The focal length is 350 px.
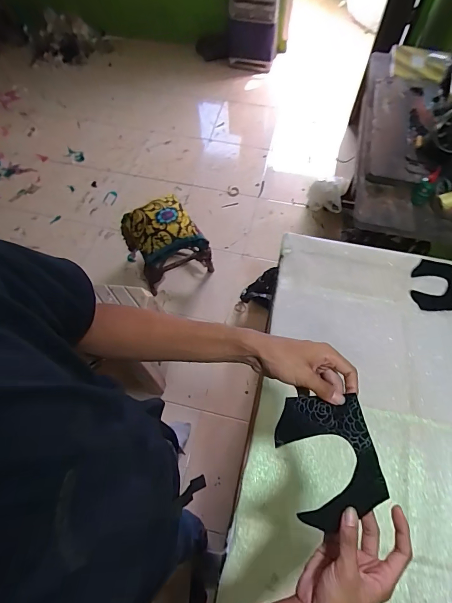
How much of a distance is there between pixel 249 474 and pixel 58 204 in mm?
1775

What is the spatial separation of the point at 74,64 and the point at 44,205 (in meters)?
1.153

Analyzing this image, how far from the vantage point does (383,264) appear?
0.921 m

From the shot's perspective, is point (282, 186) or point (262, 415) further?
point (282, 186)

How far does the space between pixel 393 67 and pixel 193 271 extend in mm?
1186

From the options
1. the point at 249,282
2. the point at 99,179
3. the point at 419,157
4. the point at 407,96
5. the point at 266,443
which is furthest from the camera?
the point at 99,179

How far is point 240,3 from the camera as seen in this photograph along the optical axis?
218.7 centimetres

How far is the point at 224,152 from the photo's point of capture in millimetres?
2175

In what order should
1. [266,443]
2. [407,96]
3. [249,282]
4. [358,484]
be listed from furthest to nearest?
1. [249,282]
2. [407,96]
3. [266,443]
4. [358,484]

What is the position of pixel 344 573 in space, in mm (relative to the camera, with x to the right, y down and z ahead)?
(123, 281, 366)

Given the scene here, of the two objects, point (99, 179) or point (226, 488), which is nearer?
point (226, 488)

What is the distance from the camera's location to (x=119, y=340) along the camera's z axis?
45.2 cm

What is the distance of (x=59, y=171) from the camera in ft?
6.459

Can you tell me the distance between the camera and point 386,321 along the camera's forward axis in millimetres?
880

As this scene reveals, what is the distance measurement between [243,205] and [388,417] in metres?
1.506

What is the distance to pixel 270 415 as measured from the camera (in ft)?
2.517

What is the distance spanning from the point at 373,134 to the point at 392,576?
122.5 cm

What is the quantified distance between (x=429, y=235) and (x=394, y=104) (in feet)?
1.636

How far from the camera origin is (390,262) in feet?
3.023

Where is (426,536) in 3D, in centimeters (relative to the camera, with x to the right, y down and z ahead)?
(37.5, 44.0, 66.1)

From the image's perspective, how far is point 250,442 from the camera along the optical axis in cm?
75.5

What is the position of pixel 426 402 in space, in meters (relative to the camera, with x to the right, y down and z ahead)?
(0.459, 0.232, 0.802)
